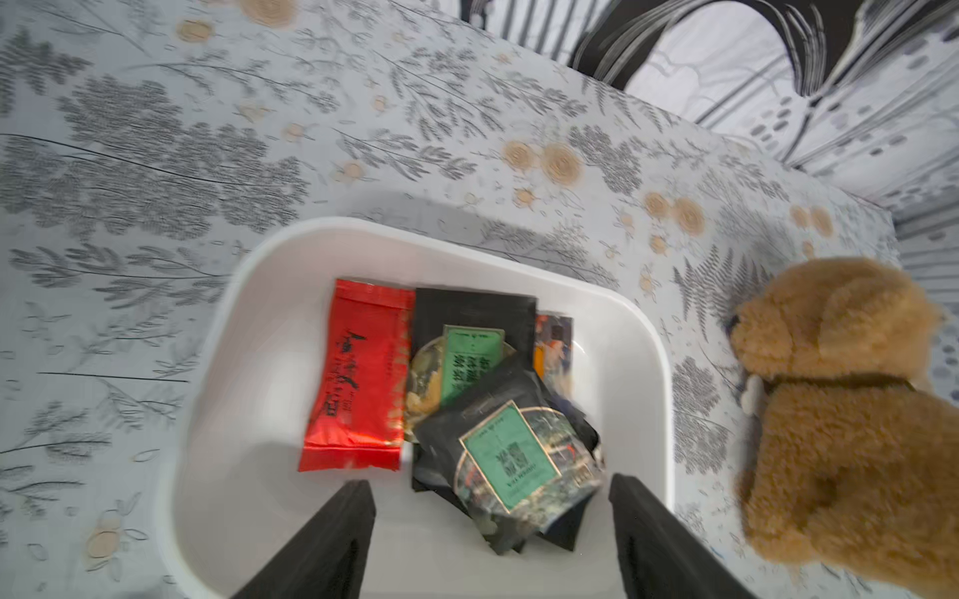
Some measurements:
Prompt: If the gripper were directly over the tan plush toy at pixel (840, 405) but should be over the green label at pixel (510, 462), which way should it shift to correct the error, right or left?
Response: left

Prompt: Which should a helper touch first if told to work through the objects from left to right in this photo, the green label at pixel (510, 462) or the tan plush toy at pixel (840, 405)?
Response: the green label

